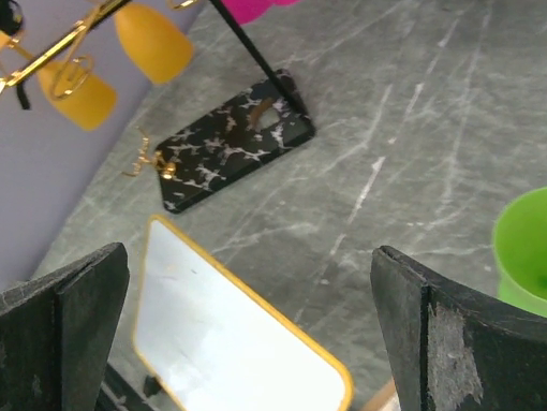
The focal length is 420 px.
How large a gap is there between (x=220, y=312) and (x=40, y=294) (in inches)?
13.64

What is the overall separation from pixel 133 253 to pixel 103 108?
9.13 inches

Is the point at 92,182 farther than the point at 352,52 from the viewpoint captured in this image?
Yes

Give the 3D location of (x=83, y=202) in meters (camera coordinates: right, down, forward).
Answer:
(-0.356, -0.006, 0.780)

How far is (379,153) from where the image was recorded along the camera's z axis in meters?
0.545

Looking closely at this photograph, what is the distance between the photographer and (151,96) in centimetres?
80.9

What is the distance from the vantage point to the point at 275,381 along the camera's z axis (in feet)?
1.262

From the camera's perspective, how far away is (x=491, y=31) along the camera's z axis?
540 millimetres

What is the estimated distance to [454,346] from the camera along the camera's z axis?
89 millimetres

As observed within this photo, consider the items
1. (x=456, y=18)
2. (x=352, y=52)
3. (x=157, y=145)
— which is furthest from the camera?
(x=157, y=145)

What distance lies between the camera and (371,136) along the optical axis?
22.06 inches

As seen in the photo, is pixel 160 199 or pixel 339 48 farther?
pixel 160 199

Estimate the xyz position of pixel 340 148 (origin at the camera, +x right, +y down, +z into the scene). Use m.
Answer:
(0.091, -0.077, 0.574)

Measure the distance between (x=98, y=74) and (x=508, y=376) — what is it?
2.687ft

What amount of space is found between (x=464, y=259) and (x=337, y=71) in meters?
0.331

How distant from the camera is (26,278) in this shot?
799mm

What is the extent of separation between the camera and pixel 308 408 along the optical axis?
36.0cm

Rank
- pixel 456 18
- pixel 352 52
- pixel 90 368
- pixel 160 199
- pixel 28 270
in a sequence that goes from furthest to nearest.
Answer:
pixel 28 270
pixel 160 199
pixel 352 52
pixel 456 18
pixel 90 368

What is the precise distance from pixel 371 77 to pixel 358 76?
0.020 metres

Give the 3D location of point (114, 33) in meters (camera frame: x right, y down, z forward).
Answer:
(-0.289, -0.312, 0.752)

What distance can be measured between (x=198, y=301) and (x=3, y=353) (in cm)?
38.3

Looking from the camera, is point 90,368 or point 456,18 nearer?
point 90,368

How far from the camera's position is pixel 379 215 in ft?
1.686
